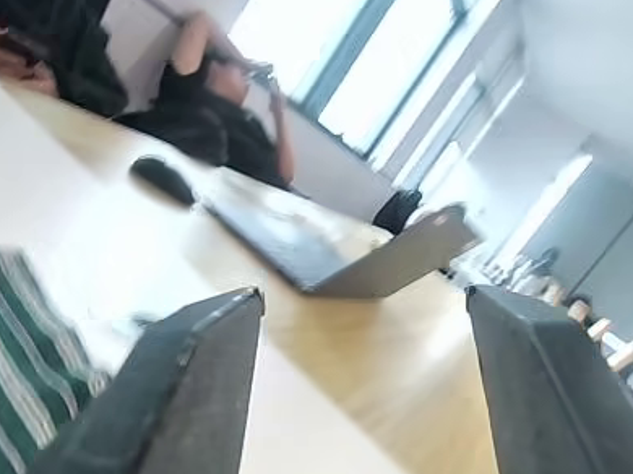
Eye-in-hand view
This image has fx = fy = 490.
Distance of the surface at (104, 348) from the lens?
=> 324 mm
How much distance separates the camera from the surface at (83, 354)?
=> 307 mm
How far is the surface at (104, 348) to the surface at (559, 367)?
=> 316 mm
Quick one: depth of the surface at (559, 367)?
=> 62 mm
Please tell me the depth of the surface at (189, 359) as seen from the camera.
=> 66 mm
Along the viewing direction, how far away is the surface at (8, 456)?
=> 218 mm
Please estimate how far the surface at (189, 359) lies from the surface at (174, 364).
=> 2 mm
